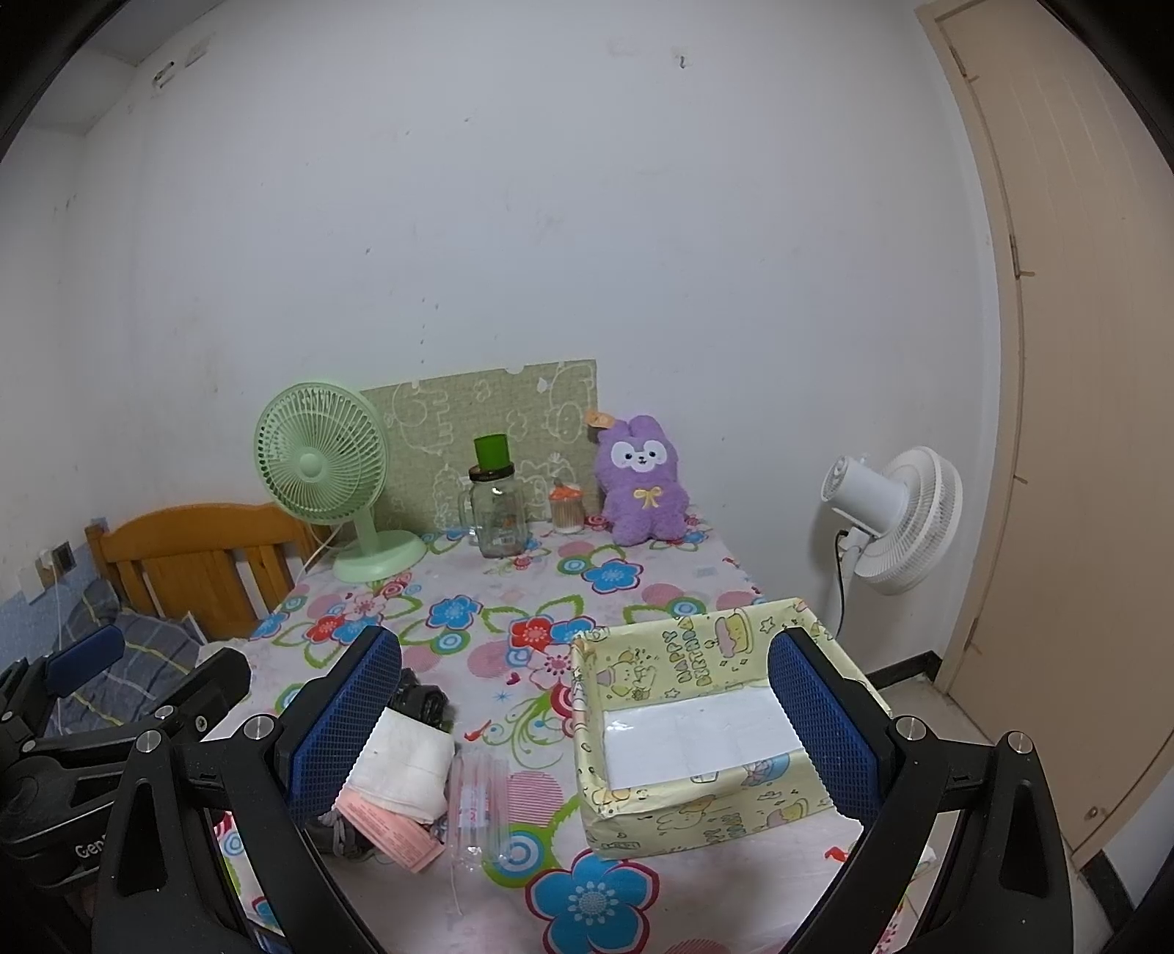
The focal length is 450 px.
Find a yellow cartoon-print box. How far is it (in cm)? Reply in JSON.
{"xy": [687, 657], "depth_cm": 34.7}
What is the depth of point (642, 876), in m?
0.22
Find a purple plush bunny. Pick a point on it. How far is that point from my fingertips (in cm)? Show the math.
Where the fingertips would meet: pixel (587, 627), depth ≈ 12.9 cm
Purple plush bunny: pixel (646, 501), depth ≈ 68.9 cm
Forward = object depth - fingertip depth = 68.9 - 12.9 = 56.0 cm
Right of the fingertips ≈ 9.5 cm
Down from the fingertips ≈ -3.8 cm
Total distance = √(forward² + right² + down²) = √(56.0² + 9.5² + (-3.8)²) = 56.9 cm
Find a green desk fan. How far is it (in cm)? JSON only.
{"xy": [320, 442], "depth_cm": 53.8}
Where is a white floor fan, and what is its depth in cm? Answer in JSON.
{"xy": [902, 511], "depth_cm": 65.9}
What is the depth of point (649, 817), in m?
0.20
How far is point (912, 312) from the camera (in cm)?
73.6
